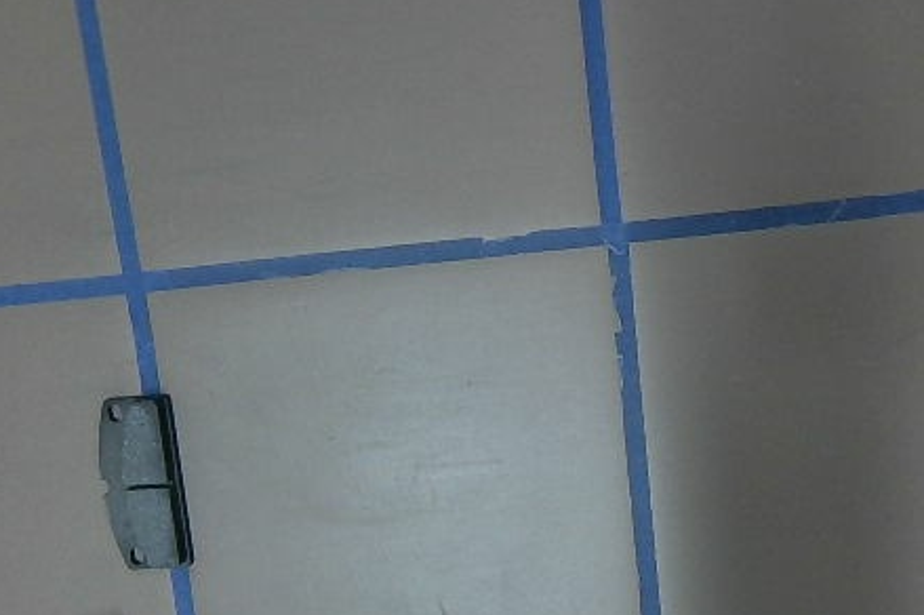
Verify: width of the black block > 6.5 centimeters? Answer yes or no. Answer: No
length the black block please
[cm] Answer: 8.9 centimeters
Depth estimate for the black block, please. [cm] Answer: 49.0 centimeters
